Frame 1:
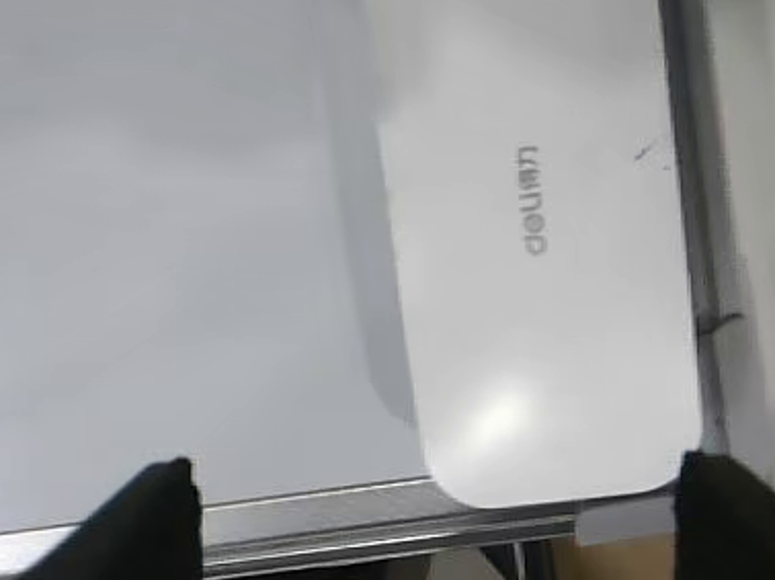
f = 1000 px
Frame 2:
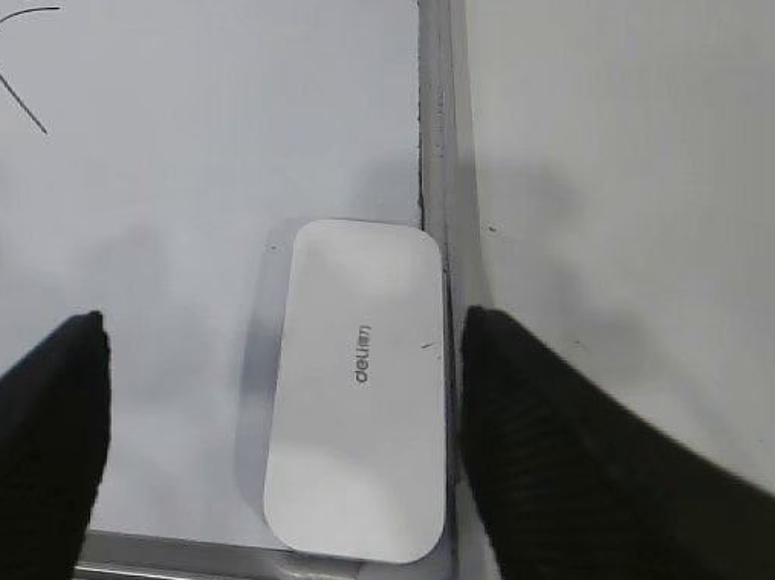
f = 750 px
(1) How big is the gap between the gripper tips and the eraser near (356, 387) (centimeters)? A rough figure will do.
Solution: 15 cm
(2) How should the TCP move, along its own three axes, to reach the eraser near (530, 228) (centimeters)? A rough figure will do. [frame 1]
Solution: right 2 cm, up 0 cm, forward 10 cm
